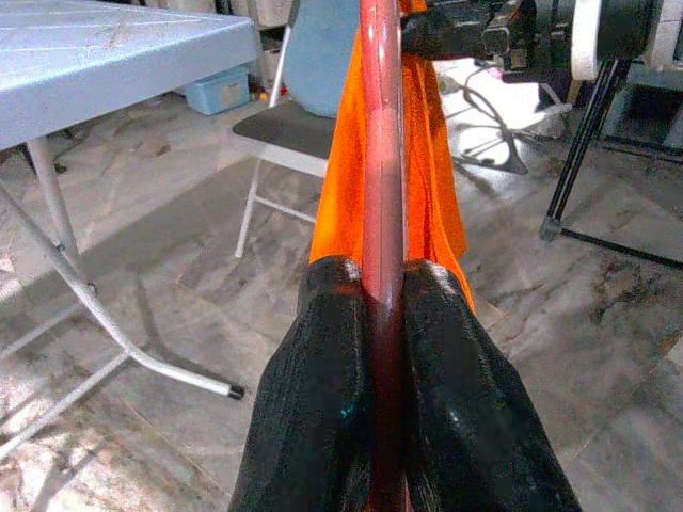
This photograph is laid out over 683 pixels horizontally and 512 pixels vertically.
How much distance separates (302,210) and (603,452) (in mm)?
1033

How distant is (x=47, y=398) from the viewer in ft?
3.029

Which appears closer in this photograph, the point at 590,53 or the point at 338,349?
the point at 338,349

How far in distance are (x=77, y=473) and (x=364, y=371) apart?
0.990m

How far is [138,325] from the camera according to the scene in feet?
3.499

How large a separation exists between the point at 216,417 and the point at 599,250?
1161mm

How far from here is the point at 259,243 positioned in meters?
1.310

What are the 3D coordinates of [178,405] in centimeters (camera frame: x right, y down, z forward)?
(-35.4, 31.6, 90.8)

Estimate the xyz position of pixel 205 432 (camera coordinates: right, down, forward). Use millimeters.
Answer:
(-283, 355, 866)

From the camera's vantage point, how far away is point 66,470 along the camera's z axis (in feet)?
2.677

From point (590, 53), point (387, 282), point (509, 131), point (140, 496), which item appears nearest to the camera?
point (387, 282)

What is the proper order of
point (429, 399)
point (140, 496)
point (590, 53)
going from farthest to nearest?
point (140, 496) → point (590, 53) → point (429, 399)

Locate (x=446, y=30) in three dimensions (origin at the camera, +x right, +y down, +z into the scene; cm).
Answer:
(5.8, -13.0, 24.7)

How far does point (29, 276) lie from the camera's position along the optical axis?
121.0cm

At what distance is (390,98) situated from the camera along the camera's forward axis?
112 millimetres

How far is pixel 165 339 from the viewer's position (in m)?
1.034

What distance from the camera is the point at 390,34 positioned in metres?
0.115

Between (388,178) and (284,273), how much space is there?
3.692 feet

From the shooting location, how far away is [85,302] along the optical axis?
2.669 feet

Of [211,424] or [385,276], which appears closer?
[385,276]

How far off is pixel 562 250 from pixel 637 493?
2.263ft

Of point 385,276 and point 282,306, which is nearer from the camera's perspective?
point 385,276

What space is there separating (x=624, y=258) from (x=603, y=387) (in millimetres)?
500
